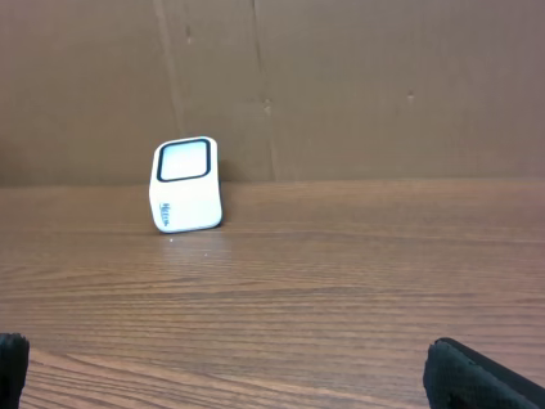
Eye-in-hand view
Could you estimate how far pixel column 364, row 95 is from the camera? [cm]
57.0 cm

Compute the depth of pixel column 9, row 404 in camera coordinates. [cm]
8.3 cm

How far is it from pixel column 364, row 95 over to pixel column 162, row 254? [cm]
33.5 cm

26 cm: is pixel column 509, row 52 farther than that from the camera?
Yes

